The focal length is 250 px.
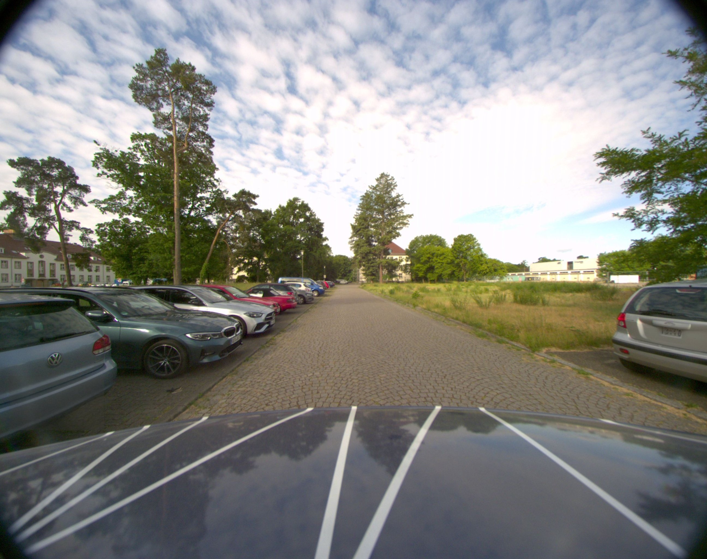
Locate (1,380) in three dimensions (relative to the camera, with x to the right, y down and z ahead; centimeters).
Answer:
(-278, 77, 195)

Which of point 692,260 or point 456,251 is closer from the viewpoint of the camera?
point 692,260

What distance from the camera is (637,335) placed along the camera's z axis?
3.57 m

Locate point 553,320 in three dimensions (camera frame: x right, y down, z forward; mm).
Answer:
(7250, 1411, 9075)

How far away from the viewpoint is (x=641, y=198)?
19.6 feet

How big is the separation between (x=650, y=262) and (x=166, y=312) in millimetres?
12264

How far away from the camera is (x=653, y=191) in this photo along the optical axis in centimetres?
624

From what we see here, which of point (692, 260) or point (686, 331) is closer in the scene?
point (686, 331)

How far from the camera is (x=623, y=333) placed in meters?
3.78

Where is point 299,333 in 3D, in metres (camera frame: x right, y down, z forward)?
(-1.81, 1.68, 8.13)

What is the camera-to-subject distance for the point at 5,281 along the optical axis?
69972 millimetres

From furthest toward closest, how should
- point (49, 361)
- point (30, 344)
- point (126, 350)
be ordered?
point (126, 350), point (30, 344), point (49, 361)

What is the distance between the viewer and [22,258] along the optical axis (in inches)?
2903

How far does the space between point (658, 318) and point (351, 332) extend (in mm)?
6322

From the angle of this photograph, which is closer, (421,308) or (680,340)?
(680,340)

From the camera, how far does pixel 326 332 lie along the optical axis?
797cm

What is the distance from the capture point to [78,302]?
4.18 m

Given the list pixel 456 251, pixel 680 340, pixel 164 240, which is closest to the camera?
pixel 680 340

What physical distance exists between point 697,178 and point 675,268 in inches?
84.8

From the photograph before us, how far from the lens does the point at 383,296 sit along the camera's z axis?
82.0ft

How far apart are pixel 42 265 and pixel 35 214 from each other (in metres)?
66.1

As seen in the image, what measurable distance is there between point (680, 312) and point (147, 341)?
25.7 feet

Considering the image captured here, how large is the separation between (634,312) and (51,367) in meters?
7.14
